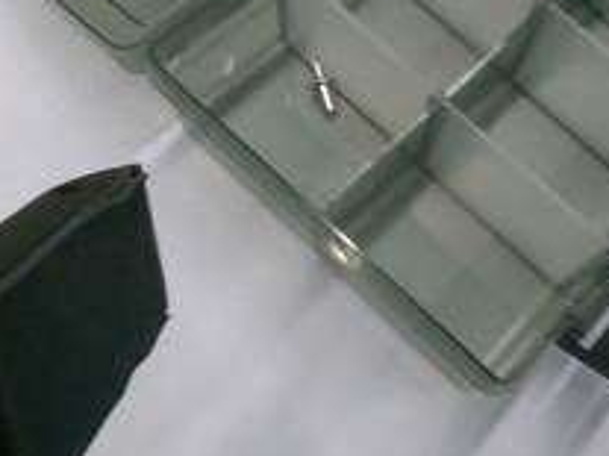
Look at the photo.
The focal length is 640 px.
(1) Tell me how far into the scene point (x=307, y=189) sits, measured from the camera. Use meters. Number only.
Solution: 0.210
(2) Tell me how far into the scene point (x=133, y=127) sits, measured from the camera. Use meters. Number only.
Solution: 0.220
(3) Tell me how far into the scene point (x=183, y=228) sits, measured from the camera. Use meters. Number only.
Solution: 0.208
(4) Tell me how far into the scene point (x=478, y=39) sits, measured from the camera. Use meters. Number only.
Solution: 0.224
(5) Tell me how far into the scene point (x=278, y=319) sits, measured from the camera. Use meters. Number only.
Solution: 0.197
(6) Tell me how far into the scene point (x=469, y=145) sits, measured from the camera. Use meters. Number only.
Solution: 0.180
